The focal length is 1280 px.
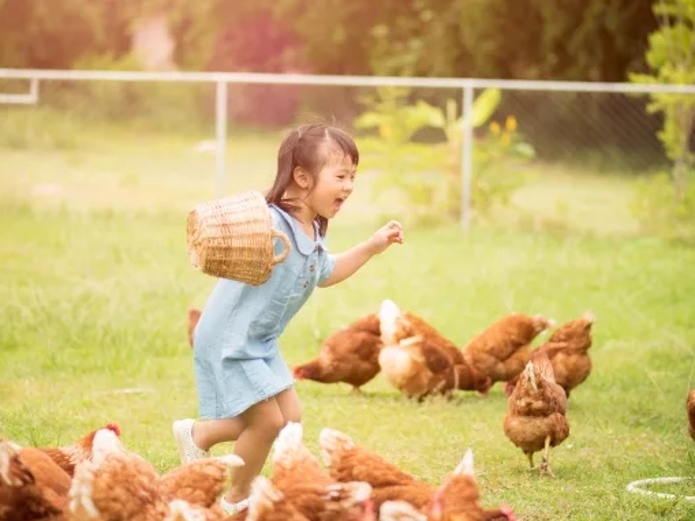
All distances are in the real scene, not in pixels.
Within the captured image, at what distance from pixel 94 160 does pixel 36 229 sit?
9.95 m

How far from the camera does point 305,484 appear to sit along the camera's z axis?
424cm

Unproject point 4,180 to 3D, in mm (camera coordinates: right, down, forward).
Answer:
(-5230, -1219, 19452)

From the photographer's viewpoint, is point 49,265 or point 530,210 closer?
point 49,265

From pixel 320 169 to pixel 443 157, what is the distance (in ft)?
32.7

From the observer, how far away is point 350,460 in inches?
184

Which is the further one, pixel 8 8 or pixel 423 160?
pixel 8 8

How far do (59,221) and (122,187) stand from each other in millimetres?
5780

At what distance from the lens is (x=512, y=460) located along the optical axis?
6490 millimetres

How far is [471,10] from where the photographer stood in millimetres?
26783

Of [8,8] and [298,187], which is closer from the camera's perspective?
[298,187]

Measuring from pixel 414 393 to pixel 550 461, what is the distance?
1523 mm

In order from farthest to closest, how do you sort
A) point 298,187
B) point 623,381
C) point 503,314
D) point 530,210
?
point 530,210, point 503,314, point 623,381, point 298,187

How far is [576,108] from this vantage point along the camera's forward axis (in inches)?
1028

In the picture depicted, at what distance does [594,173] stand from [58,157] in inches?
387

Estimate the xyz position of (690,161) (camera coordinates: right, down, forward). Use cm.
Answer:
(403, -116, 1511)

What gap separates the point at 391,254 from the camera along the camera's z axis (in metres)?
12.9

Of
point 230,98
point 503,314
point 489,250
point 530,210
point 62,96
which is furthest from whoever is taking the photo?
point 230,98

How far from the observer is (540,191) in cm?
2126

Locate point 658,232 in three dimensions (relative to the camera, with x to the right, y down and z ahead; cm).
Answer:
(359, -32, 1480)

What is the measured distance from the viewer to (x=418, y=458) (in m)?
6.46

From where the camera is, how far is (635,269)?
12.3 meters

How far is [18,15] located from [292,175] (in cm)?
2624
